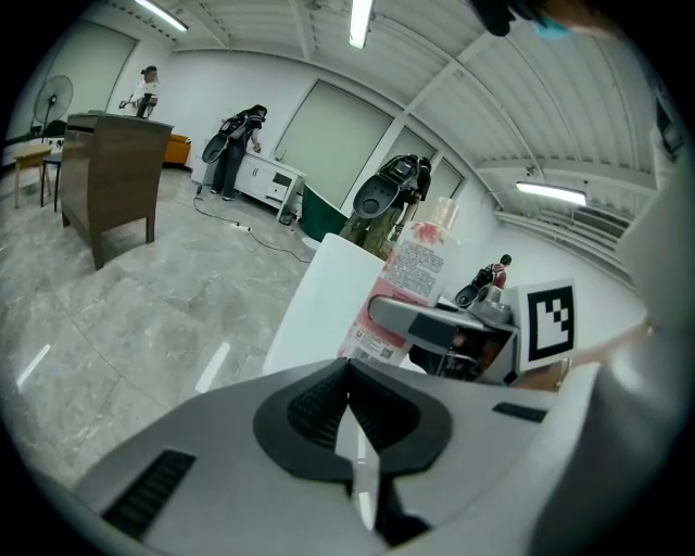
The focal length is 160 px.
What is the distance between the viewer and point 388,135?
7.843 feet

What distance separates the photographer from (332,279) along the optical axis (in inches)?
15.29

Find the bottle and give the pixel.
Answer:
[412,278]

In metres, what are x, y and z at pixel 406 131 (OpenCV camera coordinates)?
(1.127, -2.773, 2.417)

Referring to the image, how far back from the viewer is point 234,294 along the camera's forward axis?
87.4 cm

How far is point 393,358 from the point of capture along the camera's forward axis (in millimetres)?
148

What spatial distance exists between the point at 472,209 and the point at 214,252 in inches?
178.64

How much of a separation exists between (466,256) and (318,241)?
3.51 m

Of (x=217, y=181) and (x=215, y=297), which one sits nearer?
(x=215, y=297)

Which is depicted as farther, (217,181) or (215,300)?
(217,181)

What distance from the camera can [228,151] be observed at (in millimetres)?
1792

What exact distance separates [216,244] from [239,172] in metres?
1.81

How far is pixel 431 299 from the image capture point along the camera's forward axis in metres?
0.14

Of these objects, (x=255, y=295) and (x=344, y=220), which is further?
(x=344, y=220)

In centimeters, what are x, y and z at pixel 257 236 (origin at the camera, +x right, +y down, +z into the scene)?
(-98.9, -45.4, 165.4)

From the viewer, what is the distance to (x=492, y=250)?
3131 mm

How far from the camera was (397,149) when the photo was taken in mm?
2572

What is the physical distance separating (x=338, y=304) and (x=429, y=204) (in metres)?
3.66
